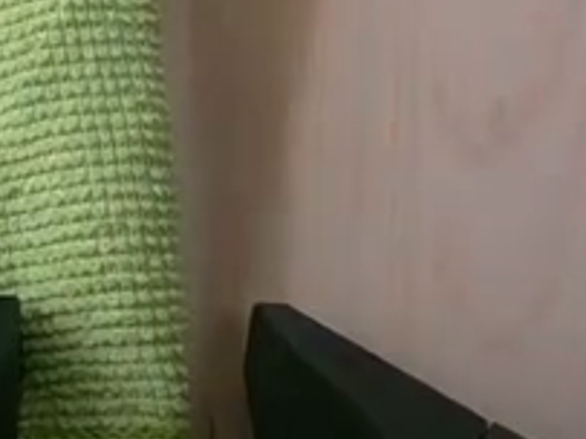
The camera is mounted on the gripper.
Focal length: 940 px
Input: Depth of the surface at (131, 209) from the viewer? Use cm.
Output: Approximately 10.4 centimeters.
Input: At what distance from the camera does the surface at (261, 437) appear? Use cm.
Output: It's roughly 9.9 centimeters from the lens.
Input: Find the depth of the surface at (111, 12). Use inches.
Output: That's 4.2 inches.
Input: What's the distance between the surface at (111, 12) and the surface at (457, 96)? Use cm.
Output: Straight line: 4.7 centimeters.
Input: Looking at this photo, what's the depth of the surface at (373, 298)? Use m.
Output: About 0.119 meters from the camera.
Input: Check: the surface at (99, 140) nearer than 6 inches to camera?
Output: yes
